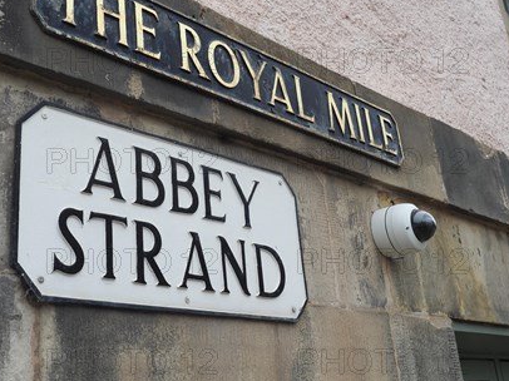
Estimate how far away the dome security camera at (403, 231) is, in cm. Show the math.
Opposite edges: (370, 230), (436, 230)
Physical size ≈ 22.8 cm
Apparent size = 436 - 370 = 66 px
Focal length ≈ 710 px
Depth = focal length × physical size / apparent size = 710 × 22.8 / 66 = 245.3 cm
